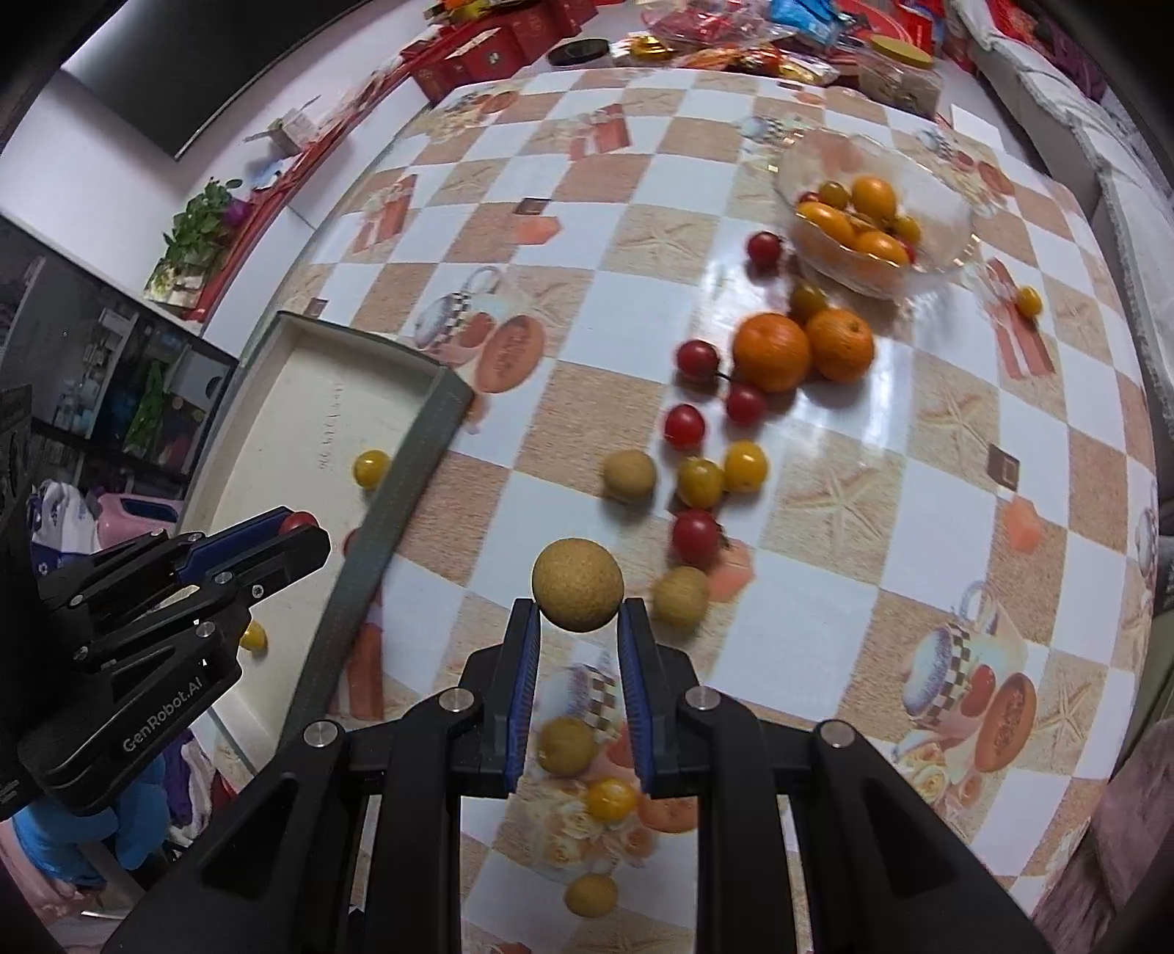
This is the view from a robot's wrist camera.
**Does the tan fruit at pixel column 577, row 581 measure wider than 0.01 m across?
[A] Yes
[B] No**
[A] Yes

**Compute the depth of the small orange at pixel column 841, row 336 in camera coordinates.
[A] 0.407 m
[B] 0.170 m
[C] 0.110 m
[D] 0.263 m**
[B] 0.170 m

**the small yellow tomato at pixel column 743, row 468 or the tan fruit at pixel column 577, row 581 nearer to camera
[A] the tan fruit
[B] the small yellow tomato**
[A] the tan fruit

